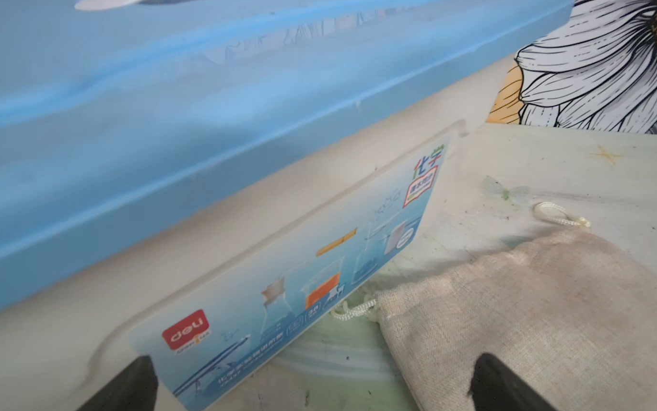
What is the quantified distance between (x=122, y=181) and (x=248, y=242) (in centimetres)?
5.5

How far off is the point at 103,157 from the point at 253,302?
0.302 ft

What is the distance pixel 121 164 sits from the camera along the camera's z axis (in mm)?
62

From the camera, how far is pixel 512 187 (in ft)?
1.073

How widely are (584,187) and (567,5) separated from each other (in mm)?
236

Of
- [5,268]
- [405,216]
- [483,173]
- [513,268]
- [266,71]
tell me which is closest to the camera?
[5,268]

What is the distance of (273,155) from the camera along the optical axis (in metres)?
0.082

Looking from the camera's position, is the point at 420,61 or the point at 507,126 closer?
the point at 420,61

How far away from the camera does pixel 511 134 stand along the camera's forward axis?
39.1 cm

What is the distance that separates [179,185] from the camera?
0.069 m

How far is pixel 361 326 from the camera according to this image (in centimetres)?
22.3

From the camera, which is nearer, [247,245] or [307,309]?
[247,245]

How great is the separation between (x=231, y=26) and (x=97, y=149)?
71 millimetres

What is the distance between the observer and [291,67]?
85 millimetres

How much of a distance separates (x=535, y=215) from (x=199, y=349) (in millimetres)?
297

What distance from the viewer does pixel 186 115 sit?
0.229ft

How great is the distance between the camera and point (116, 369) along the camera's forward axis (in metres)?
0.107

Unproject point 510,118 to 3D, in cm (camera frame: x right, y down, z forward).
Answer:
(23.8, -10.8, 42.8)

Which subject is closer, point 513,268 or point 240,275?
point 240,275

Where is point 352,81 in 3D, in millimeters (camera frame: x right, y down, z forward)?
(7, -33, 90)

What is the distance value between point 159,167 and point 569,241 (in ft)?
0.999

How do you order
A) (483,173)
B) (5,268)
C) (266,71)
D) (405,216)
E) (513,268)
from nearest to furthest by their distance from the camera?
(5,268) < (266,71) < (405,216) < (513,268) < (483,173)

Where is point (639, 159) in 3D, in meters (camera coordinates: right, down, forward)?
(0.341, -0.048, 0.363)
